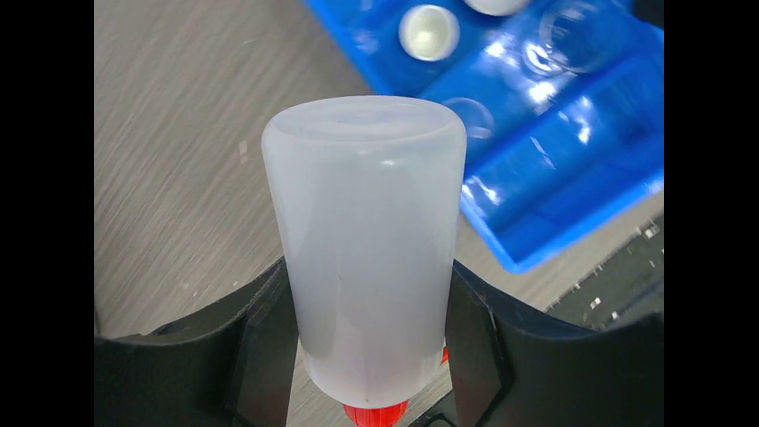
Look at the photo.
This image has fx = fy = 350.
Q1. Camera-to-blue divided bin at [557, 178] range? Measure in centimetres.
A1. 36.2

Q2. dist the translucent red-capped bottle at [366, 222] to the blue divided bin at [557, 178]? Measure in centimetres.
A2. 33.6

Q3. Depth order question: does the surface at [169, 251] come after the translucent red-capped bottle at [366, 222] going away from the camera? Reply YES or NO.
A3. YES.

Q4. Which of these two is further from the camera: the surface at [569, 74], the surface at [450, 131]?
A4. surface at [569, 74]

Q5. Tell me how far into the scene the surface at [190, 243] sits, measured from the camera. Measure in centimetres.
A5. 41.6

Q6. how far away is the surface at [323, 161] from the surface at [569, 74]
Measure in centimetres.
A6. 34.8

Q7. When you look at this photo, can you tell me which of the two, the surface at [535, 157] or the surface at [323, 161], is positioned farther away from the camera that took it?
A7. surface at [535, 157]

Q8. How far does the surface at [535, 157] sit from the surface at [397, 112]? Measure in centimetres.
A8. 30.5

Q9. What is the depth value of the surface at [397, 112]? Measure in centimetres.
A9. 9.8

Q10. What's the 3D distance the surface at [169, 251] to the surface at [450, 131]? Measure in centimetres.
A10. 43.7

